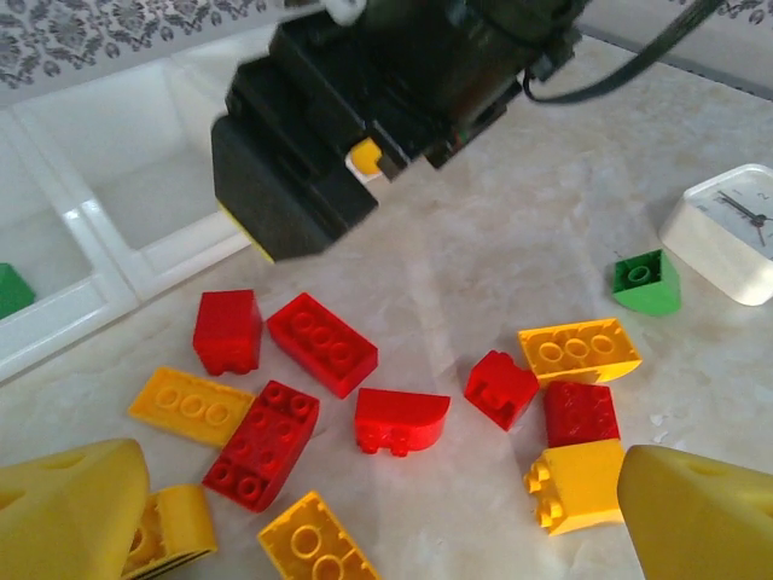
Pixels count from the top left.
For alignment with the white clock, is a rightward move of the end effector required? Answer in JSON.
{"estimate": true}
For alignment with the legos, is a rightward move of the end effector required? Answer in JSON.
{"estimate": false}
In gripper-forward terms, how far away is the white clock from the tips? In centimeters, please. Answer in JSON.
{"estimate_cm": 22.4}
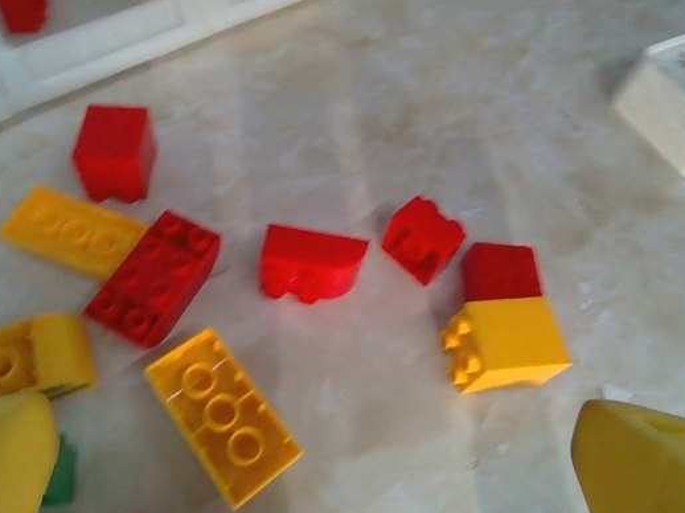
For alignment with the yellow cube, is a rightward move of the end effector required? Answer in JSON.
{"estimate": true}
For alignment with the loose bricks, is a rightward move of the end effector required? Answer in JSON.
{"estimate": false}
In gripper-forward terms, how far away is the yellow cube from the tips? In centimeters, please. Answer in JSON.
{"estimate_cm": 10.6}
